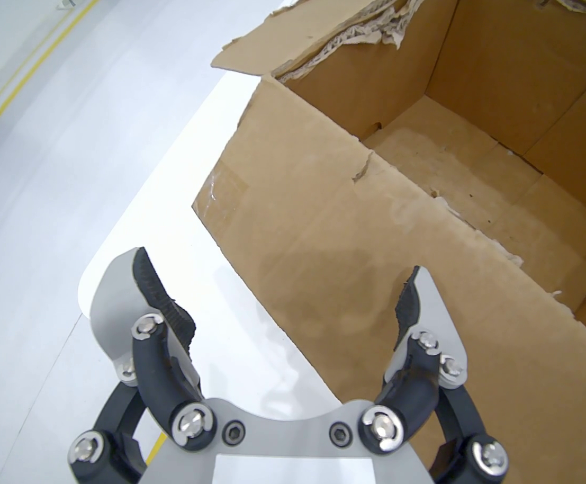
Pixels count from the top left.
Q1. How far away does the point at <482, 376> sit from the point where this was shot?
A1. 9.7 centimetres

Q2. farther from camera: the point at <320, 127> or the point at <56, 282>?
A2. the point at <56, 282>

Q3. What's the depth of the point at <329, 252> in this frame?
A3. 12.9 centimetres

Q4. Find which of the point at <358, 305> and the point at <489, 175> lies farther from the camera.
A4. the point at <489, 175>

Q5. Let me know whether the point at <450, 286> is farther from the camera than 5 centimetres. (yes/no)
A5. yes

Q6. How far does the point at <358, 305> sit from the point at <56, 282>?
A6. 147.5 centimetres

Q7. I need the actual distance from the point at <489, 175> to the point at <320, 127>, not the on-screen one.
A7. 25.2 centimetres

